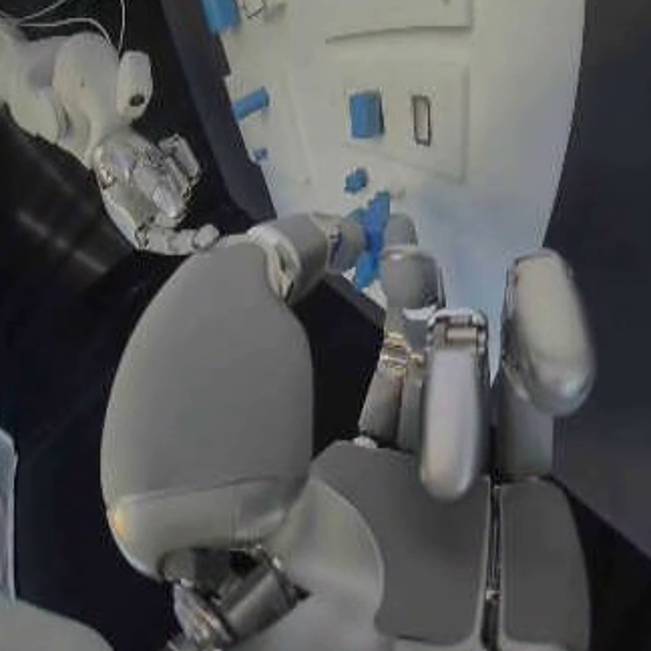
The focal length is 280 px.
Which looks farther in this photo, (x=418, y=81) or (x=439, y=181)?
(x=439, y=181)

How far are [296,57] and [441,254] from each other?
0.568ft

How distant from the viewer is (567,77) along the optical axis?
6.2cm

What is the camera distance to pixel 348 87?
0.514ft

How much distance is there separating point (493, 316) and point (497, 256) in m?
0.047

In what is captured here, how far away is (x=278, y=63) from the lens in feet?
0.648

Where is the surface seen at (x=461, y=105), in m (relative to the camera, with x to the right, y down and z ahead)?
(0.068, -0.088, 0.108)

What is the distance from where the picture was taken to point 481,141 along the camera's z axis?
0.372ft

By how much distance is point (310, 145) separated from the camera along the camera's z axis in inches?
9.53

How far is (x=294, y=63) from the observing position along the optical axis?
0.600ft

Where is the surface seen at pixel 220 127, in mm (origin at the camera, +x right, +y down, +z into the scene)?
(-207, -296, 446)

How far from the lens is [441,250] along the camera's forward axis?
0.192 metres

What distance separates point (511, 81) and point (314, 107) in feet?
0.528

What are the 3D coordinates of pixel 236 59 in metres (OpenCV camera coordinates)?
(-0.109, -0.242, 0.247)

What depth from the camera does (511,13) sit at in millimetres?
64

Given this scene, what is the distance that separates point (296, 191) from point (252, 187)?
19.3 centimetres

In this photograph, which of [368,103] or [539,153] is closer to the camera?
[539,153]

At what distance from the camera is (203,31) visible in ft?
0.913

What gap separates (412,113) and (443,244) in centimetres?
8.3

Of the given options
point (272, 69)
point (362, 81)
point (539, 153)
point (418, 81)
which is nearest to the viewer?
point (539, 153)

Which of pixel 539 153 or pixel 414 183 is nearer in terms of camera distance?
pixel 539 153

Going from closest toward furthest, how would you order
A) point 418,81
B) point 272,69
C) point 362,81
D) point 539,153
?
point 539,153 < point 418,81 < point 362,81 < point 272,69

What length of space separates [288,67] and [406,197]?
13.8 cm
